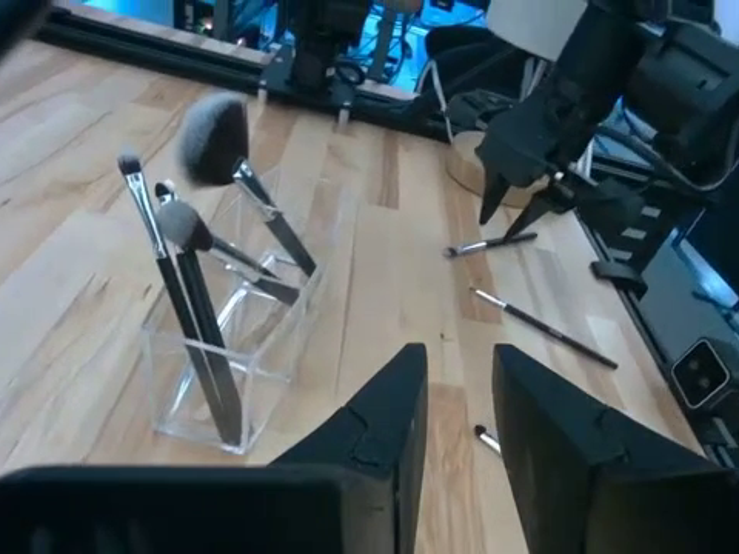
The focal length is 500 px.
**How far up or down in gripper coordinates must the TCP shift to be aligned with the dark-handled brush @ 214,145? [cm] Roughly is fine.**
up: 3

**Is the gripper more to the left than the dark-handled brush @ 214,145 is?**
no

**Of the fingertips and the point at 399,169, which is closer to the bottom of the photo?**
the fingertips

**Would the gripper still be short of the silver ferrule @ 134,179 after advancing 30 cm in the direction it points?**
no

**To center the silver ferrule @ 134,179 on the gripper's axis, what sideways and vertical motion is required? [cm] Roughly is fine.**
left: 14, up: 2

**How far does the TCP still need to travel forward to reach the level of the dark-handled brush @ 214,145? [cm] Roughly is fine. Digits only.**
20

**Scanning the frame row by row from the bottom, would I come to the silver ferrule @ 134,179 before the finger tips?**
no

